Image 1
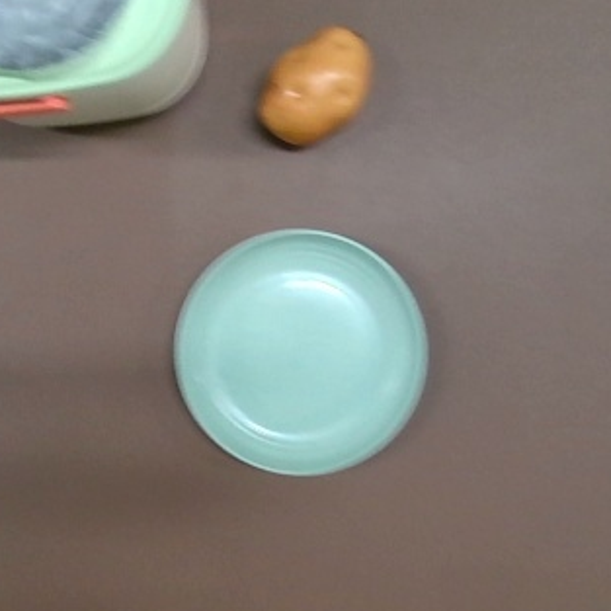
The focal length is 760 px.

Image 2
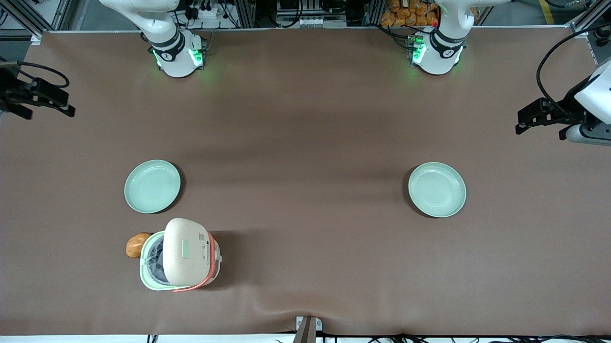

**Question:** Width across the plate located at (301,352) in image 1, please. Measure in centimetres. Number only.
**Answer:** 21.1

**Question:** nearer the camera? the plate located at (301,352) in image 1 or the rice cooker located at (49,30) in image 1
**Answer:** rice cooker

